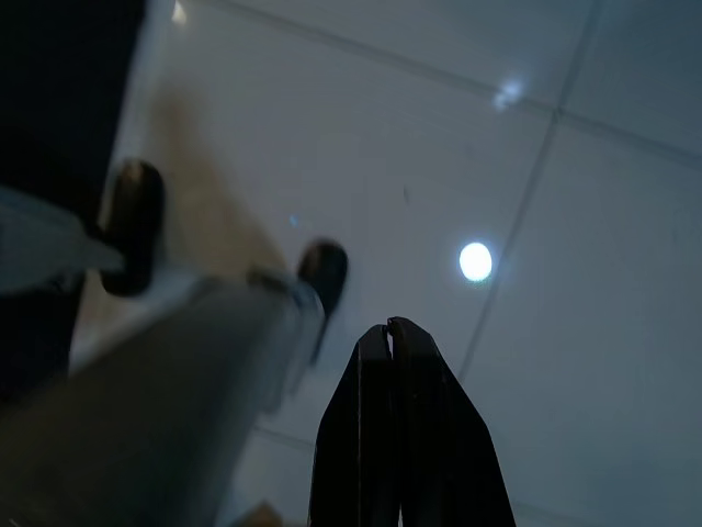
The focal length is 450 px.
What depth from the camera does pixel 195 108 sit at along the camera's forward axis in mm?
591

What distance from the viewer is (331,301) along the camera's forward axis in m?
0.598

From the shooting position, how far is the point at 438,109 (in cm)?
57.6

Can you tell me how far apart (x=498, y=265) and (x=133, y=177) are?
1.619ft

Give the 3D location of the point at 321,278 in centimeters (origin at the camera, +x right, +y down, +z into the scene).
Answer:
(-3.9, 2.6, 58.4)

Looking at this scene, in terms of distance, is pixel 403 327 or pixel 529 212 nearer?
pixel 403 327

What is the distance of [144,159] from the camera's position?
1.960 ft

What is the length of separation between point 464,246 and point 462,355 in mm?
151

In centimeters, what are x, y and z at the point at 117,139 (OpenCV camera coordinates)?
(-31.5, -15.9, 59.7)

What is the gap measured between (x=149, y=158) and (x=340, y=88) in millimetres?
274

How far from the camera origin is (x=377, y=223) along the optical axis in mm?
595

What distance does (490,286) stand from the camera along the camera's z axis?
0.601 m

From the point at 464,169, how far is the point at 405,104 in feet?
0.375

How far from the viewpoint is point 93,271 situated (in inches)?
24.25

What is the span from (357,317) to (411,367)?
0.528 metres

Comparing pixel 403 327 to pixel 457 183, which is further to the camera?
pixel 457 183

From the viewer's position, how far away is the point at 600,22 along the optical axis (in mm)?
555

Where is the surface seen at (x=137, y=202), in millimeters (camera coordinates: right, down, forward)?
(-276, -72, 572)

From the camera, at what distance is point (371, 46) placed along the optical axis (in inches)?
22.44

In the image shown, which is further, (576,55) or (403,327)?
(576,55)

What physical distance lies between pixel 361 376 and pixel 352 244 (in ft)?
1.697
